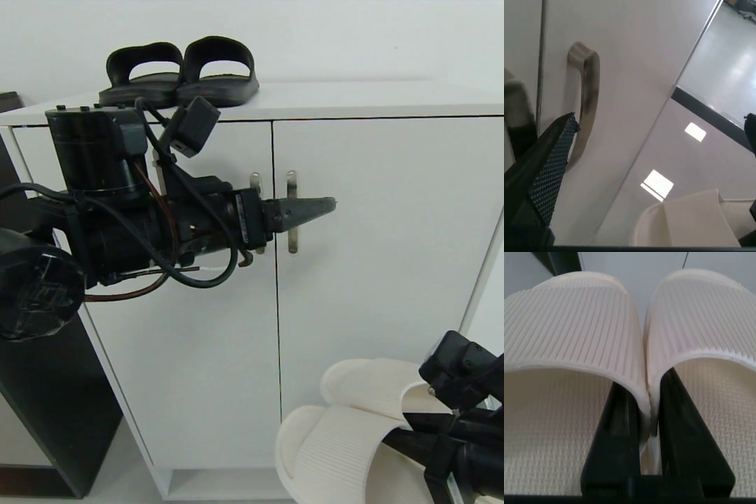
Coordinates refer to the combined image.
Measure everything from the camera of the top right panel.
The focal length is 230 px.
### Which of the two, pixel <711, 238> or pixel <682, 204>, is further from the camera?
Pixel <682, 204>.

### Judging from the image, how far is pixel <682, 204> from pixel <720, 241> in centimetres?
6.1 cm.

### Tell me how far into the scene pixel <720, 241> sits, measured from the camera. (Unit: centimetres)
24.9 cm.

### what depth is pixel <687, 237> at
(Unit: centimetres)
25.9 cm.

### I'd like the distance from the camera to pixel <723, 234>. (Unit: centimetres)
25.3 cm.

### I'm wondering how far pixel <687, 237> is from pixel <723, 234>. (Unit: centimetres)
4.1 cm.

